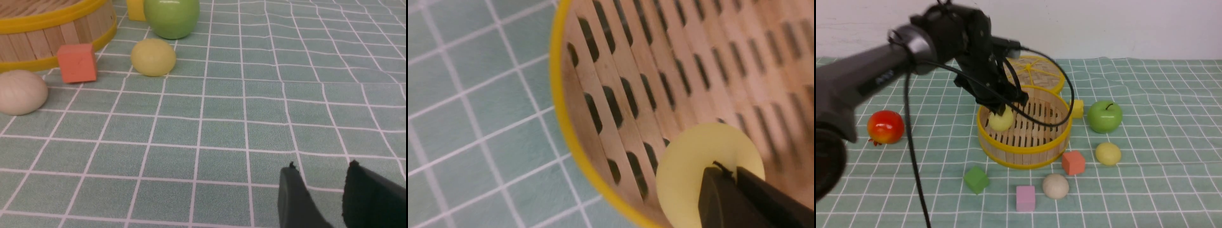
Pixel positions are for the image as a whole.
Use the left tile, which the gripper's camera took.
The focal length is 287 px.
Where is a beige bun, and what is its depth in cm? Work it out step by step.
Location: (20, 91)
Opposite edges: (23, 70), (23, 114)
Size in the image = 114 - 70 = 44 px
True size ≈ 4.9 cm
Depth = focal length × true size / size in the image = 287 × 4.9 / 44 = 32.0 cm
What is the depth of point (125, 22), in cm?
50.9
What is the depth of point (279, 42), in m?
0.415
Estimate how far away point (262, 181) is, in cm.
23.8
